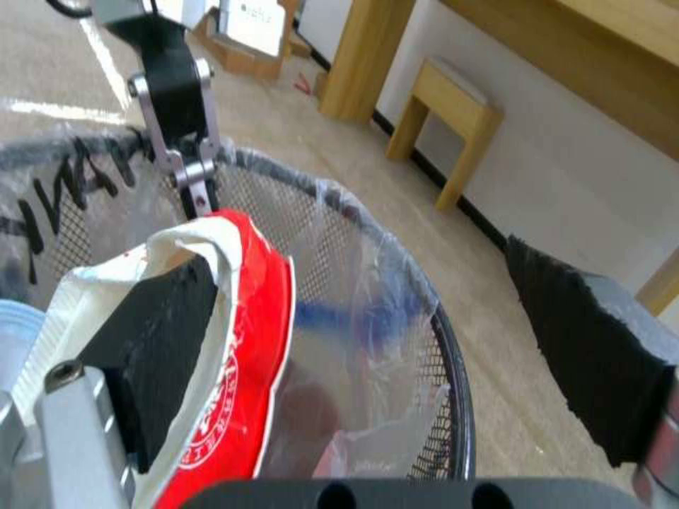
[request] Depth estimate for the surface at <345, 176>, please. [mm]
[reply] 1382 mm
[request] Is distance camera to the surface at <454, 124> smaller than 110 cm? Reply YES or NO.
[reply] NO
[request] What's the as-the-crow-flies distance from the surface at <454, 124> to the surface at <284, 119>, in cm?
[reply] 75.1 cm
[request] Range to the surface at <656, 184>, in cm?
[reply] 129.7 cm
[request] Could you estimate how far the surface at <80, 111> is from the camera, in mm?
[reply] 917 mm
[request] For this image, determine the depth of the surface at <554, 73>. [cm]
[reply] 139.0 cm
